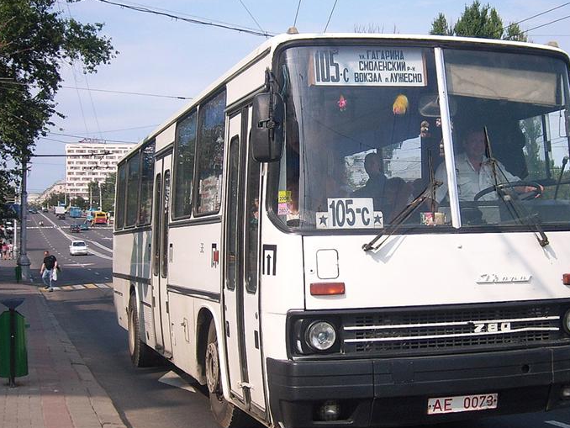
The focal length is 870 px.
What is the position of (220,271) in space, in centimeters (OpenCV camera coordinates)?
(-57, 51, 775)

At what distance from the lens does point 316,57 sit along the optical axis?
6.49m

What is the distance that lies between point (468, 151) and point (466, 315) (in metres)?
1.25

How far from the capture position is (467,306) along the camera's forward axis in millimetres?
6249

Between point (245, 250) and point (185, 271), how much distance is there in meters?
2.57

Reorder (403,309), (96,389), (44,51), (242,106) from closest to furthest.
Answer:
(403,309) < (242,106) < (96,389) < (44,51)

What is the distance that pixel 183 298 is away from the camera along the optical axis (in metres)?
9.55

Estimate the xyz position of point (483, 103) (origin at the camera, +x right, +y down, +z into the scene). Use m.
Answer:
(1.55, -0.87, 6.70)

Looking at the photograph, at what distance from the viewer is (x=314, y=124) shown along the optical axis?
20.8ft

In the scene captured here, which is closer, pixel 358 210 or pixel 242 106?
pixel 358 210

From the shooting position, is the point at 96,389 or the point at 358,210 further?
the point at 96,389

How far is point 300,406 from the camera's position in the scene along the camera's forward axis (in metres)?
6.01

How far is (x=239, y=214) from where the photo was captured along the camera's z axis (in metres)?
7.24

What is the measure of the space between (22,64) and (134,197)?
24667 mm

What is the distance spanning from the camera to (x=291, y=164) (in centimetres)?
630

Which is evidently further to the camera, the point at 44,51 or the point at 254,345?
the point at 44,51

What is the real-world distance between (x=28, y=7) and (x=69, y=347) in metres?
20.7

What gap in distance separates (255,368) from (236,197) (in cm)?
158

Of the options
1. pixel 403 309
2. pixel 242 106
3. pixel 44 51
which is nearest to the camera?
pixel 403 309

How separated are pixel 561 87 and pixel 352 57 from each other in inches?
73.4

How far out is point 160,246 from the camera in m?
11.1

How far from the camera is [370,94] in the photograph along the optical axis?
6.50 m

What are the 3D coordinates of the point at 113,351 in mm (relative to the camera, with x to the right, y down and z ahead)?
(-3235, 2602, 16531)
